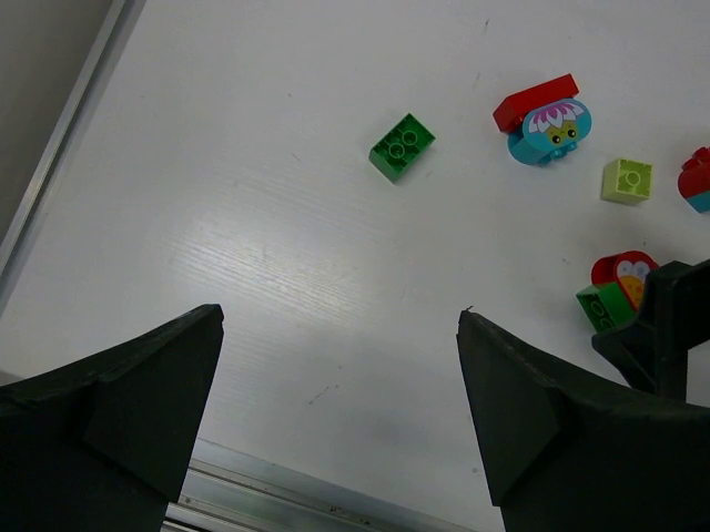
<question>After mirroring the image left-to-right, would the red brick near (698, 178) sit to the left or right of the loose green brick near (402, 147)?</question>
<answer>left</answer>
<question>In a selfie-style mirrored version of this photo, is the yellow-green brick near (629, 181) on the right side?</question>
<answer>no</answer>
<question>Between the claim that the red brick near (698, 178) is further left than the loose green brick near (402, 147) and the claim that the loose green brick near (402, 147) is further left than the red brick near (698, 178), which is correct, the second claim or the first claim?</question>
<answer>the second claim</answer>
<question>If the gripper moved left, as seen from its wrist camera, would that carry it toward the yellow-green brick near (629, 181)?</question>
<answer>no</answer>
